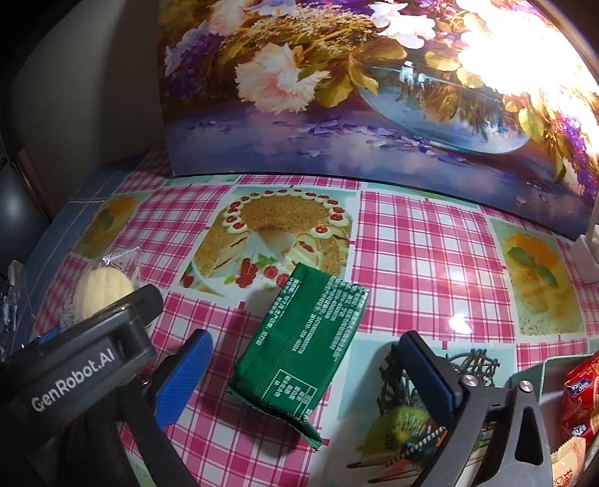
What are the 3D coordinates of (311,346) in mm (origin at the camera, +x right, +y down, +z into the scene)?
(3, 35, 94)

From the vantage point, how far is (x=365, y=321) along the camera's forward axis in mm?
124

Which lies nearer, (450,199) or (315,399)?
(315,399)

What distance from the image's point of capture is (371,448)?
83 mm

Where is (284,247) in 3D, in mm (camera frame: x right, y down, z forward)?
(-13, -11, 160)

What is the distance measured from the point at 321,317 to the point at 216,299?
75mm

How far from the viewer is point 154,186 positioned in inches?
9.77

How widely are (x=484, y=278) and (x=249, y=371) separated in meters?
0.163

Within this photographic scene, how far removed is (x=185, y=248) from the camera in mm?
171

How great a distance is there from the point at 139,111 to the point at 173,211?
321 millimetres

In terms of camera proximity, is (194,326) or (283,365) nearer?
(283,365)

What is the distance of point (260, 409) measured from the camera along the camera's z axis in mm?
84

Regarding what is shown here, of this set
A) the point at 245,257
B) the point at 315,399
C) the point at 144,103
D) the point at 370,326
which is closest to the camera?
the point at 315,399

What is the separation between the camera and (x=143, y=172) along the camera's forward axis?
285mm

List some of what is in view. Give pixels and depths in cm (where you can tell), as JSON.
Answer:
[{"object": "flower painting", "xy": [374, 86], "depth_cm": 14.1}, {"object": "pale green box", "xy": [550, 370]}, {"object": "green foil snack pack", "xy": [307, 348], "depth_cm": 9.4}]

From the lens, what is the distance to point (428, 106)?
0.137 m

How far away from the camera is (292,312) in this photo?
0.343 ft
